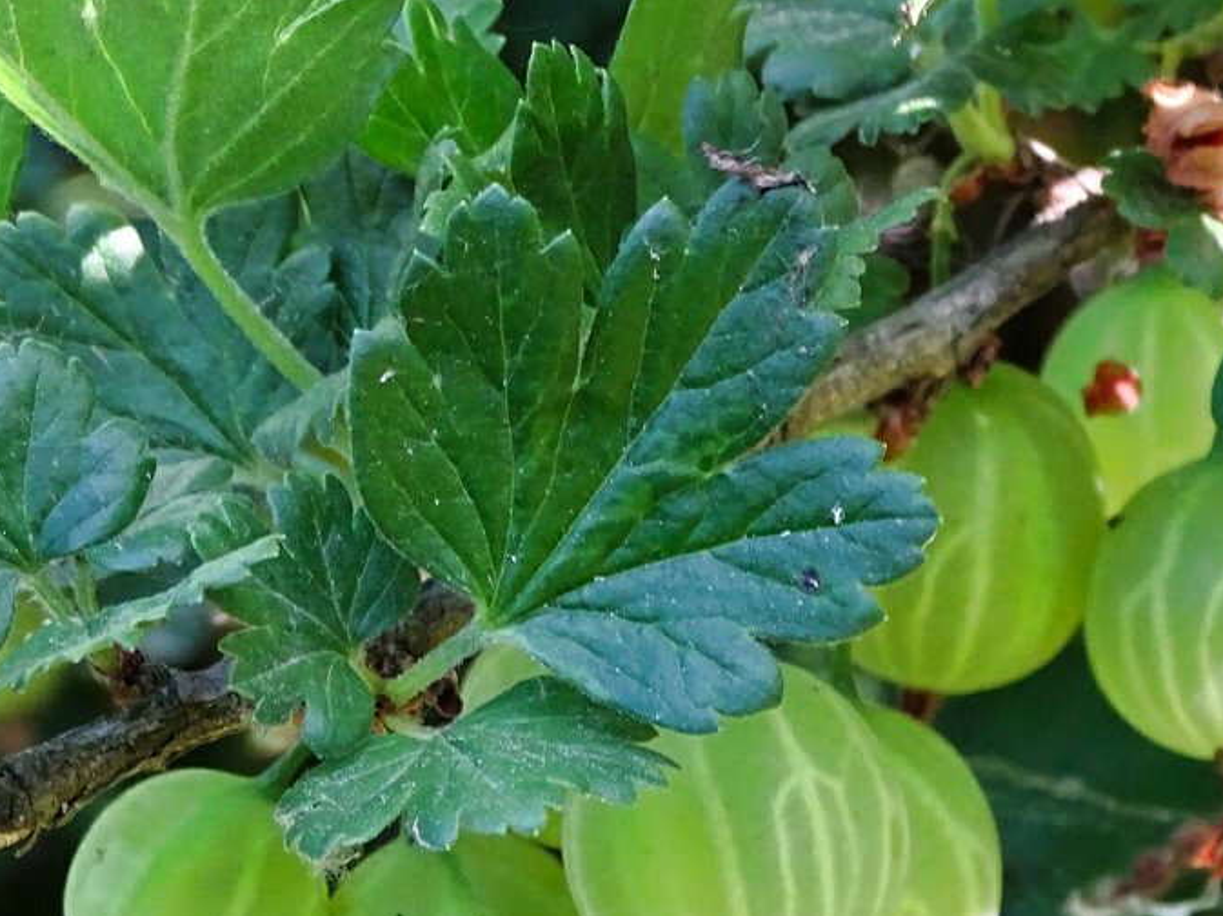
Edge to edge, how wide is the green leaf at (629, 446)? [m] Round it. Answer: 0.03
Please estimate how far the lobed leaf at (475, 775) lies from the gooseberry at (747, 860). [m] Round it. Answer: 0.02
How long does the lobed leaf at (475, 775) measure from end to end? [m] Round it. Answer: 0.02
